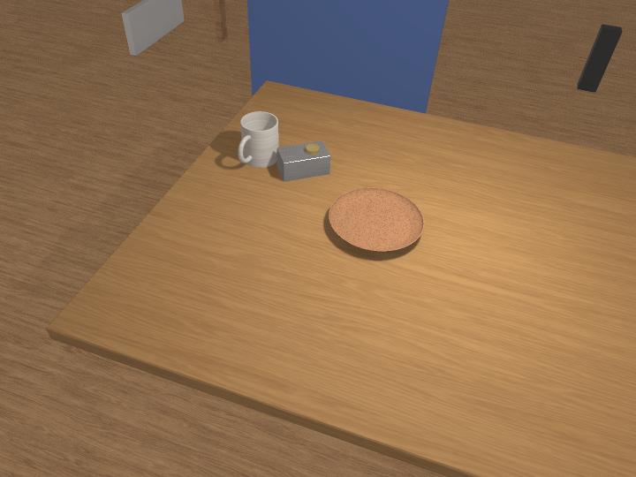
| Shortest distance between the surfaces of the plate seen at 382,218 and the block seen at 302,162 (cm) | 9.0 centimeters |
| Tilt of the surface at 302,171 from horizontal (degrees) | 90° |
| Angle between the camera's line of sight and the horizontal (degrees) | 44° |
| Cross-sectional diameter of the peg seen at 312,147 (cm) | 2.8 centimeters |
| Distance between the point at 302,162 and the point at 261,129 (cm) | 14.2 centimeters |
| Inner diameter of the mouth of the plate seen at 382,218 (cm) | 17.6 centimeters |
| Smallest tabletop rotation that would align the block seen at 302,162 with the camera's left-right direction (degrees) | 18° |
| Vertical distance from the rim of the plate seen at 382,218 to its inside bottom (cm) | 1.8 centimeters |
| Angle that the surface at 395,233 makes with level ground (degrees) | 0° |
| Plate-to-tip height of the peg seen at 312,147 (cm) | 0.9 centimeters |
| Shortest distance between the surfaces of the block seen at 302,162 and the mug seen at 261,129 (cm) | 1.0 centimeters |
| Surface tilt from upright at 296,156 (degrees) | 88° |
